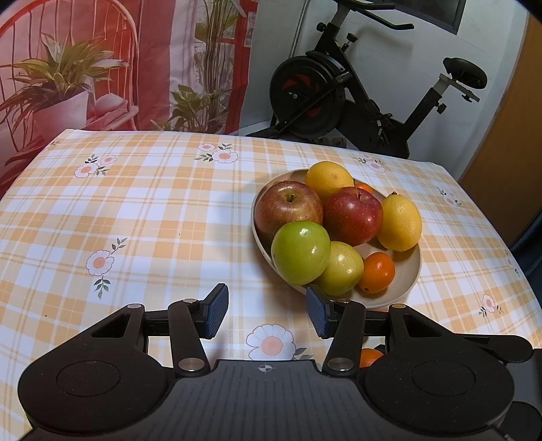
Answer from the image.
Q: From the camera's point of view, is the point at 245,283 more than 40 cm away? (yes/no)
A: no
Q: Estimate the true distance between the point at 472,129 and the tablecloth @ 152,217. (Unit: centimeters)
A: Estimated: 145.7 cm.
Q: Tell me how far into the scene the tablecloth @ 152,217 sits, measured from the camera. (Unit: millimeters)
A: 261 mm from the camera.
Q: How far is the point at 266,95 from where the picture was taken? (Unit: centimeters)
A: I'd say 145.8 cm.
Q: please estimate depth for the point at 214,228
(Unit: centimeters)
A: I'd estimate 26.5 cm.
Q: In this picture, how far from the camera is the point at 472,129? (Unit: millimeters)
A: The camera is 911 mm from the point at 472,129.
